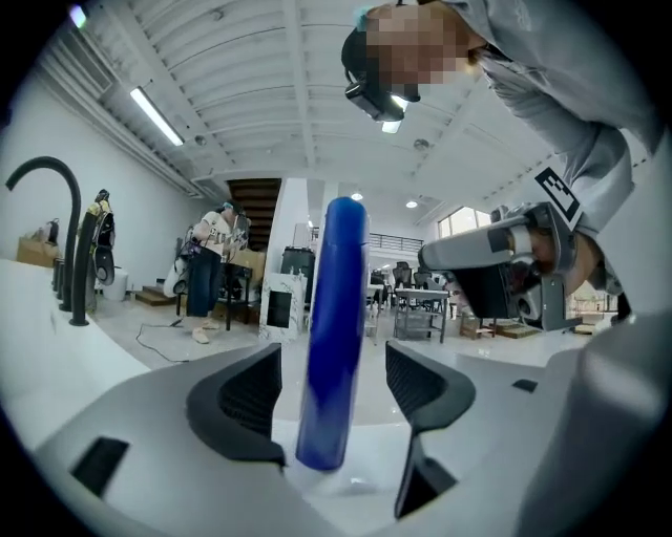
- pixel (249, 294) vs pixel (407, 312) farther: pixel (249, 294)
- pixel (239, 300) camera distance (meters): 2.0
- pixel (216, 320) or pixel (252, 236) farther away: pixel (252, 236)
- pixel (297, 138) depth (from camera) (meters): 2.0
